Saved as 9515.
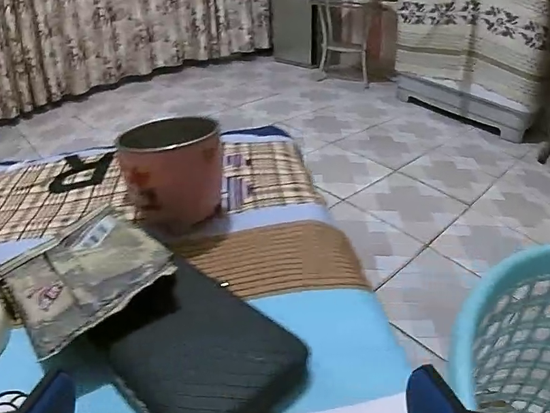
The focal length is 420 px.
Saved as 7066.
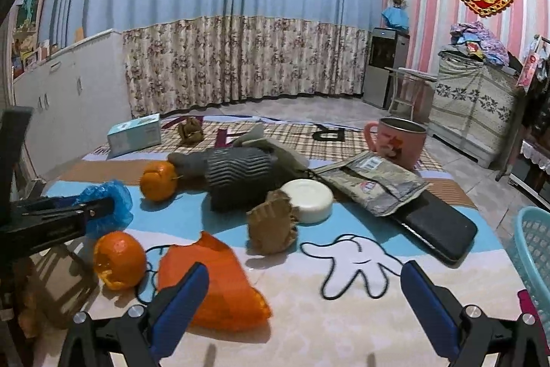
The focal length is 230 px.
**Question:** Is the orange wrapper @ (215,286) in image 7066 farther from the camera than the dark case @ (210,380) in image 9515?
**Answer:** no

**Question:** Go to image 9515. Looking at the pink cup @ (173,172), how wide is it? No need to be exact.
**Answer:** 7 centimeters

